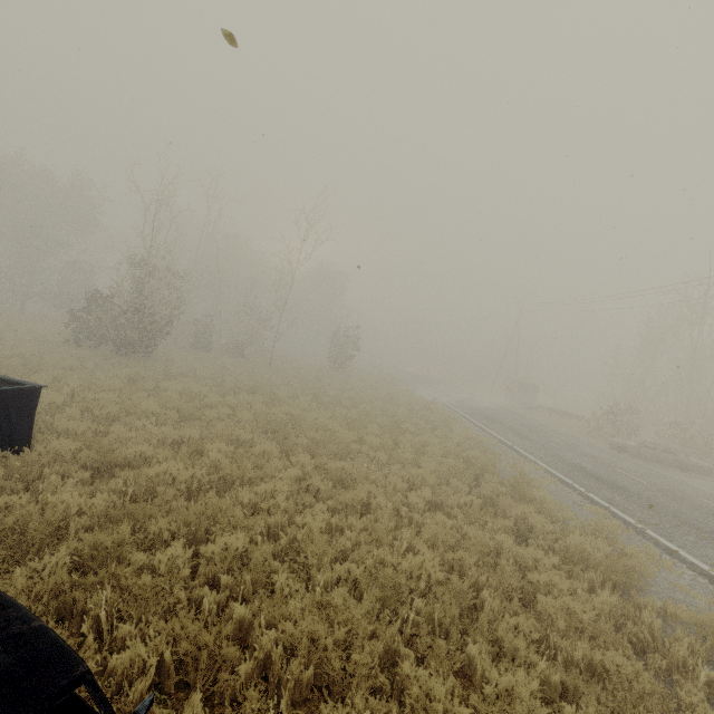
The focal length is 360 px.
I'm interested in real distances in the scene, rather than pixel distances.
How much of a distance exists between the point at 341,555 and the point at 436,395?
2573cm

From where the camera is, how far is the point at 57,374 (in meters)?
12.6

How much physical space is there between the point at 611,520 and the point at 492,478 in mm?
2953

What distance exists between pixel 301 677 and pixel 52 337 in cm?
2474

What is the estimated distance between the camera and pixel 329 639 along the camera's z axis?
3.58 m

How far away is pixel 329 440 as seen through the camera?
11391 mm

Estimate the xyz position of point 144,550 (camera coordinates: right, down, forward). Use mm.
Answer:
(-3153, 2872, 5297)

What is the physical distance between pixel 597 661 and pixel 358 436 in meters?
8.49

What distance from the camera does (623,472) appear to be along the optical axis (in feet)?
46.8

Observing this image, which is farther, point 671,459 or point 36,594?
point 671,459

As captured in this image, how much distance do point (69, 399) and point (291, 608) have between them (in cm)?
1062

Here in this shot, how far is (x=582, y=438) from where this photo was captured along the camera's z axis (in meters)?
21.9

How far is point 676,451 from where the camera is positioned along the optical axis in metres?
18.5

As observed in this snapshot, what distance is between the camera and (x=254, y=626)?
3908mm

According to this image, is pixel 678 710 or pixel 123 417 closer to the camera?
pixel 678 710

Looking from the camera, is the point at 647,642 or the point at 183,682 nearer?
the point at 183,682

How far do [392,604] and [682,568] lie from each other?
273 inches

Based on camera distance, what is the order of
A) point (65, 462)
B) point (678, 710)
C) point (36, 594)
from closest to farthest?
point (36, 594) < point (678, 710) < point (65, 462)

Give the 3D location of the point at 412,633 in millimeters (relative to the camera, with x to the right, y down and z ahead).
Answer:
(668, 3338, 4316)

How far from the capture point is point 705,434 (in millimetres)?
22609

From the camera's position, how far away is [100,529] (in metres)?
5.41

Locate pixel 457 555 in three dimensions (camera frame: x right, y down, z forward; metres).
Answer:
(1.64, 3.22, 5.81)

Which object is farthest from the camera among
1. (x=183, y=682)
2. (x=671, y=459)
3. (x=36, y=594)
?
(x=671, y=459)
